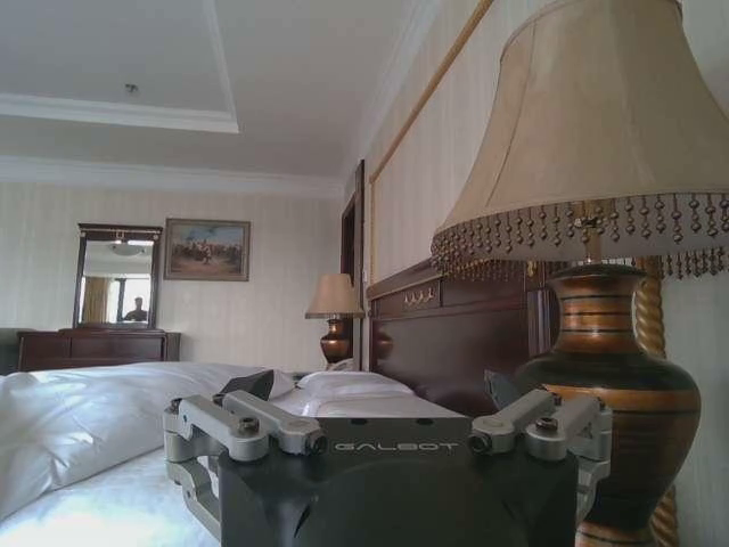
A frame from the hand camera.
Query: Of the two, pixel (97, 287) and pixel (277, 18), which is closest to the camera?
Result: pixel (277, 18)
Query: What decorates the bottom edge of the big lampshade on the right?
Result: It has a fringe of hanging beads.
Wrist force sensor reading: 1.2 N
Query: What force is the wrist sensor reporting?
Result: The wrist sensor is reporting 1.2 N.
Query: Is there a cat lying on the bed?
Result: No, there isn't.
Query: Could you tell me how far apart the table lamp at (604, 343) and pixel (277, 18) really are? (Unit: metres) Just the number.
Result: 2.37
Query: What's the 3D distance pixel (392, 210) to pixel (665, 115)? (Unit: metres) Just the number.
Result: 2.17
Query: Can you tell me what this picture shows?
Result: A bedroom with an unmade white bed, lamps on both sides of a dark wooden headboard, a dresser with a mirror, a framed picture on the wall, and a robot gripper in the foreground.
